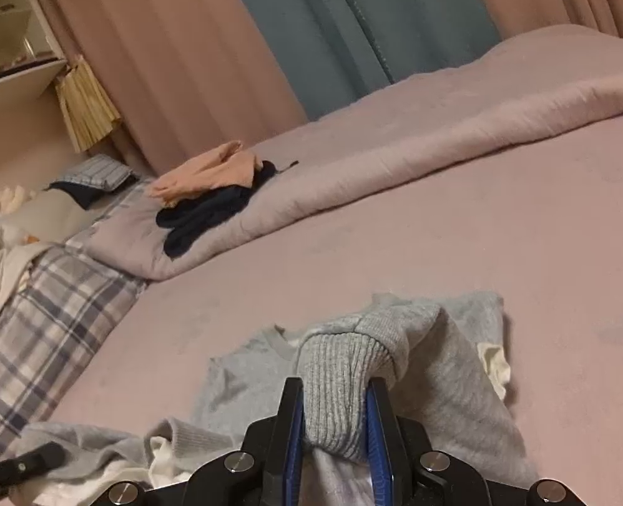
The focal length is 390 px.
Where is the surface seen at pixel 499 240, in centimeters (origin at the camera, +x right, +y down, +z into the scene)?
(22.1, -1.9, 42.3)

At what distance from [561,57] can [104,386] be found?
1.28m

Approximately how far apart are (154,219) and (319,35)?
87.7 centimetres

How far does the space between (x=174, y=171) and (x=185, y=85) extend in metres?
0.80

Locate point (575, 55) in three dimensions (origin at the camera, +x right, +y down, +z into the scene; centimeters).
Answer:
(63.6, -51.5, 71.2)

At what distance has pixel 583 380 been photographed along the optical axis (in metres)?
0.22

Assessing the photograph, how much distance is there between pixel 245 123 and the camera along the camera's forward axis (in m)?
1.57

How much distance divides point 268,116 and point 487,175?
1147 mm

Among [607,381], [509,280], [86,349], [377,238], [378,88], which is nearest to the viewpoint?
[607,381]

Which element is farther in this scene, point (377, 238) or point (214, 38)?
point (214, 38)

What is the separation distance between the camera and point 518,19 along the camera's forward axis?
3.455 ft

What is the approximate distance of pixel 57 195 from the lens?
4.098ft

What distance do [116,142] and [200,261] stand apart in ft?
3.68

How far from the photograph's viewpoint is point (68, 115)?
4.939ft

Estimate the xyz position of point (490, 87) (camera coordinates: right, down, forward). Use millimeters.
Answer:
(418, -411, 807)

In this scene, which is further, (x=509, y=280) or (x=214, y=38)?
(x=214, y=38)

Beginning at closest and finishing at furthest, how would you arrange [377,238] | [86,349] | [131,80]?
[377,238]
[86,349]
[131,80]

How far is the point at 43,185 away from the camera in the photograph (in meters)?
1.38

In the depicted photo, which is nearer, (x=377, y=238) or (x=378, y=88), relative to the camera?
(x=377, y=238)

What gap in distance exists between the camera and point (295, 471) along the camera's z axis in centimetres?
7.5

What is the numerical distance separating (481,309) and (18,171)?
1.77 metres

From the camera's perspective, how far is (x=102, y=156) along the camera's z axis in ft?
5.10

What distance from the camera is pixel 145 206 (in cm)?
113.0
